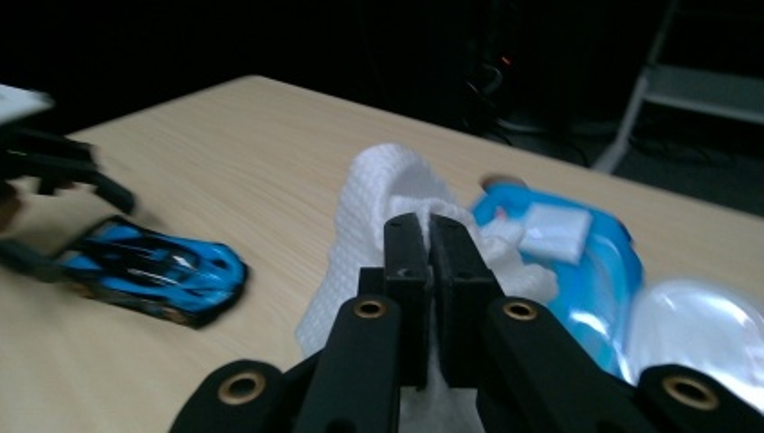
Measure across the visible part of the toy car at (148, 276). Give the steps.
Actual size: about 6.5 cm
Edges: (139, 311), (160, 234)
Size in pixels = sqrt((160 - 139)^2 + (311 - 234)^2) = 80 px
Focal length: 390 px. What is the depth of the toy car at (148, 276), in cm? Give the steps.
Distance = focal length * actual size / size in pixels = 390 * 6.5 / 80 = 31.7 cm
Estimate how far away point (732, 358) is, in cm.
17.9
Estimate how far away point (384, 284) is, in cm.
7.4
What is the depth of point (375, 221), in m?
0.107
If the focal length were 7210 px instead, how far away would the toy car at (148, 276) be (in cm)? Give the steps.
Distance = focal length * actual size / size in pixels = 7210 * 6.5 / 80 = 585.8 cm
